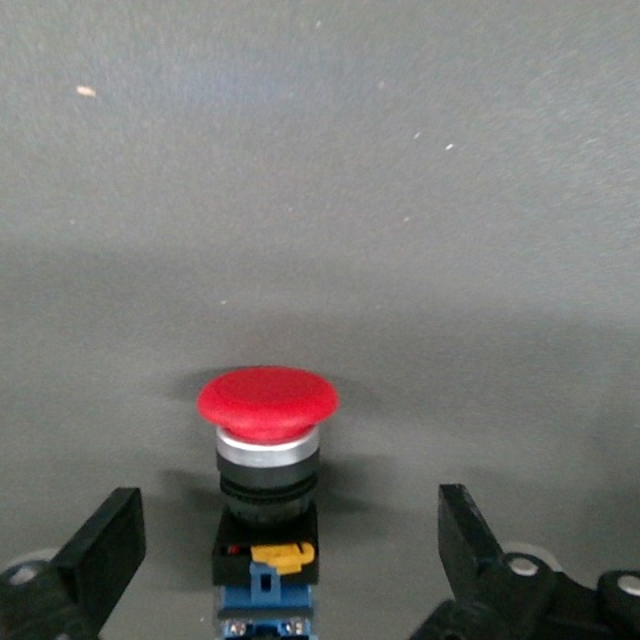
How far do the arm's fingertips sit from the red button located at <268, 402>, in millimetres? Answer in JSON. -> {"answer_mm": 51}
